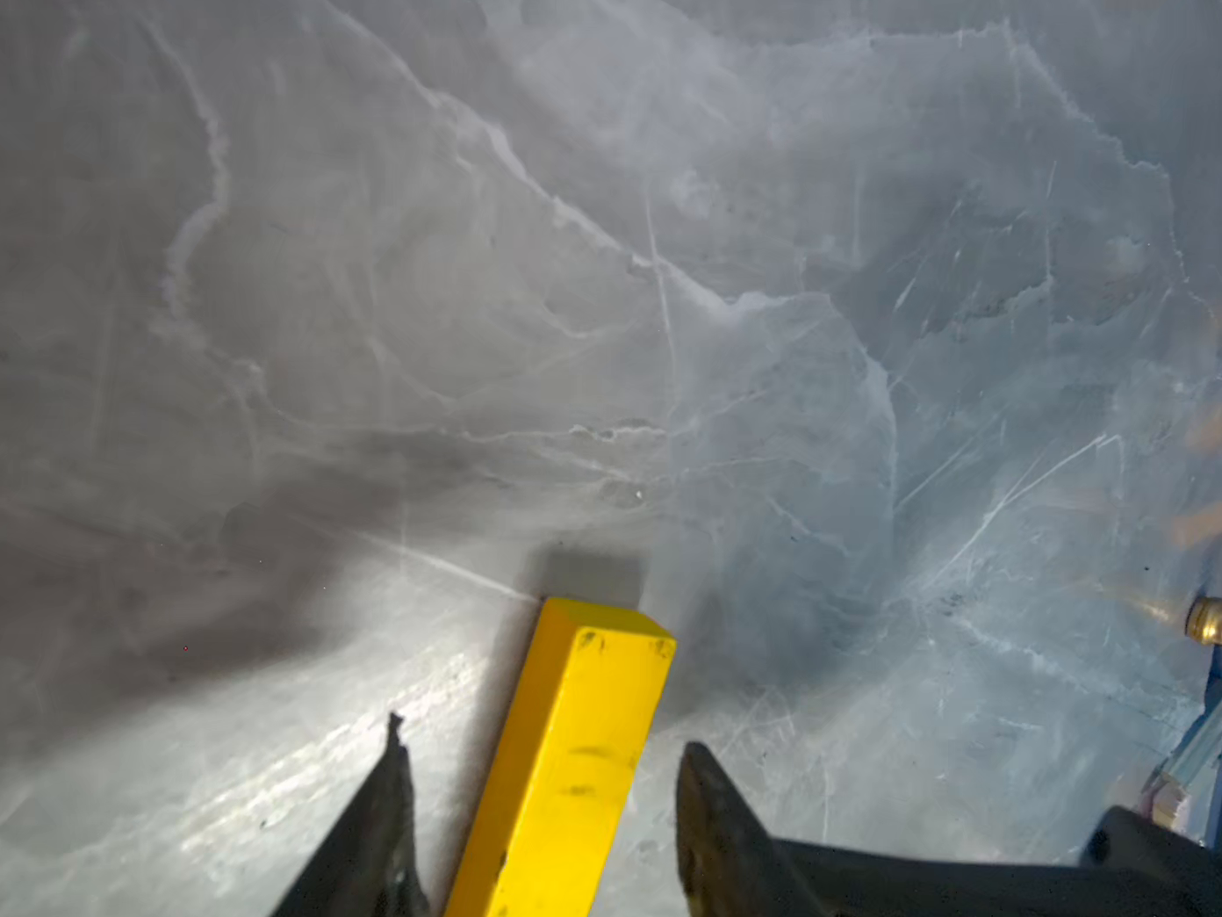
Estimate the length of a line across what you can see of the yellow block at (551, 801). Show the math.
True size ≈ 3.2 cm
Edge pixels: (487, 781), (617, 823)
Apparent size = √((617 - 487)² + (823 - 781)²) = 137 px
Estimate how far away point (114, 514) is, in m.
0.091
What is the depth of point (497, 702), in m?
0.133
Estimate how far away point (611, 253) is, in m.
0.125
